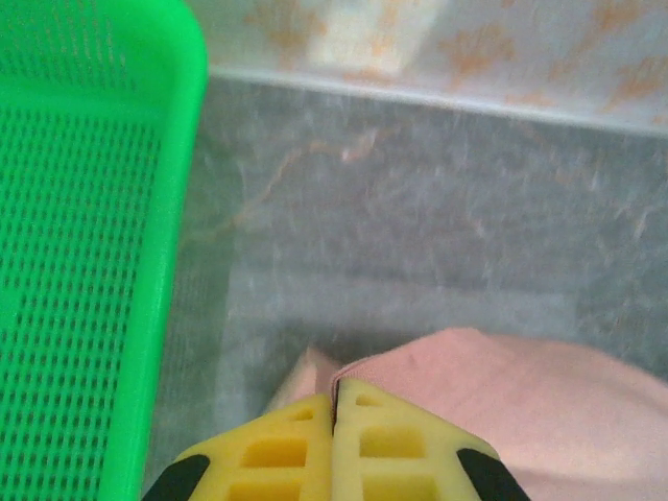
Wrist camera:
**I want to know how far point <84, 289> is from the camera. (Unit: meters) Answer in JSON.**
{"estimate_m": 0.27}

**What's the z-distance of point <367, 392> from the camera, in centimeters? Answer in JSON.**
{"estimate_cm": 8}

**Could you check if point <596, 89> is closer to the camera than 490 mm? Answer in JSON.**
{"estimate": true}

